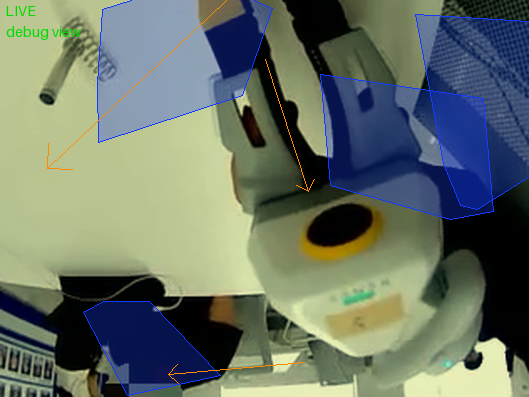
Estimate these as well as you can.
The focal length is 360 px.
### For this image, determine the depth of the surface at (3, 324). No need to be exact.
2297 millimeters.

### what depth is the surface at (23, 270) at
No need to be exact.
635 millimeters.

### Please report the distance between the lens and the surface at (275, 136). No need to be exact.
149 millimeters.

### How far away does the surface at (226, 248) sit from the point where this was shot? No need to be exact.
520 millimeters.

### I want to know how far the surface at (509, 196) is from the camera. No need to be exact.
232 millimeters.

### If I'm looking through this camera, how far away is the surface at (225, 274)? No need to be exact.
618 millimeters.

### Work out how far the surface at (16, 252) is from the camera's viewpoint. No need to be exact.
546 millimeters.

